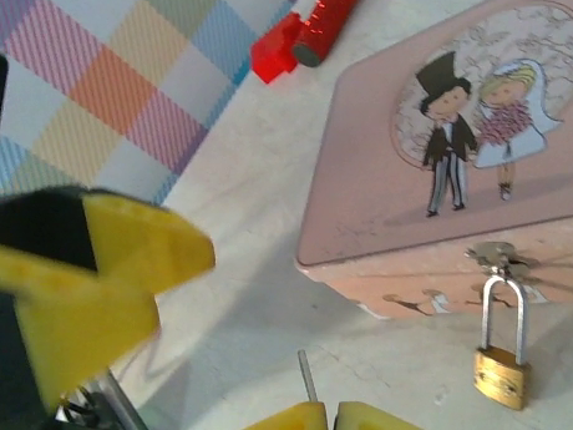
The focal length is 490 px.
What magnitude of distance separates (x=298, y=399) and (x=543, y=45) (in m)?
0.279

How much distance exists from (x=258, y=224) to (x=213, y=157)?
19.2 centimetres

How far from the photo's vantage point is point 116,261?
22.7cm

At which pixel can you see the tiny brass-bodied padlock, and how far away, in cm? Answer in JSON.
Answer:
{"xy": [502, 378], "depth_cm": 24.3}

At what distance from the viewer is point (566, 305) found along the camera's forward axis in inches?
10.24

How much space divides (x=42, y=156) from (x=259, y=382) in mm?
465

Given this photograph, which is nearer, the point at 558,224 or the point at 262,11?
the point at 558,224

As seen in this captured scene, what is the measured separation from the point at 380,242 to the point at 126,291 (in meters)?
0.149

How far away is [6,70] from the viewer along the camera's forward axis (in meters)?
0.196

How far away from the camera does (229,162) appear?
628 mm

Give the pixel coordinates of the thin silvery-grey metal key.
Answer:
(305, 377)

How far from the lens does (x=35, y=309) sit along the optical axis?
0.137 metres

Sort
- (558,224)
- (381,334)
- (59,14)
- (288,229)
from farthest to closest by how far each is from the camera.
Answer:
(59,14) → (288,229) → (381,334) → (558,224)

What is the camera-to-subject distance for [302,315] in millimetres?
399

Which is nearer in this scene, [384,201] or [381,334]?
[384,201]

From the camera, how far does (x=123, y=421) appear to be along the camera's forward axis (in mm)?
476

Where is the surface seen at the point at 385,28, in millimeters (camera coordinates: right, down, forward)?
(110, -206, 546)

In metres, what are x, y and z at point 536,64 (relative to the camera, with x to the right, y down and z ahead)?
(0.133, -0.080, 0.254)

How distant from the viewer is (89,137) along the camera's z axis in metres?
0.704
